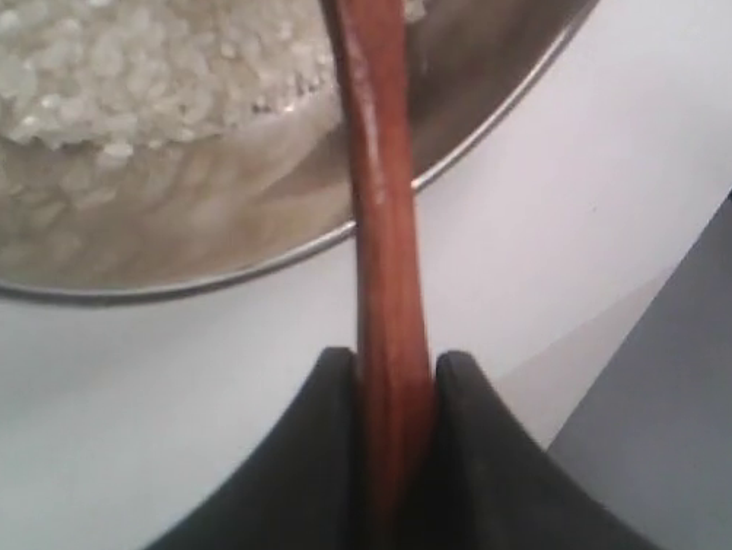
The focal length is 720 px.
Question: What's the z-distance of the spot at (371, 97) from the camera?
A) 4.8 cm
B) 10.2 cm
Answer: B

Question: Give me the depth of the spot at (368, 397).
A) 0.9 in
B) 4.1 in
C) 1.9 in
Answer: B

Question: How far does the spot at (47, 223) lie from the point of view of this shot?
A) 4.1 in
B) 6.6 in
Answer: A

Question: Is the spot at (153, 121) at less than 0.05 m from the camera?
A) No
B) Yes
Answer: A

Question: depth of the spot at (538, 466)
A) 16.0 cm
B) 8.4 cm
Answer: B

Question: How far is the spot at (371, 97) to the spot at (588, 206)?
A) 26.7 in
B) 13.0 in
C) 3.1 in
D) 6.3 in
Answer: B

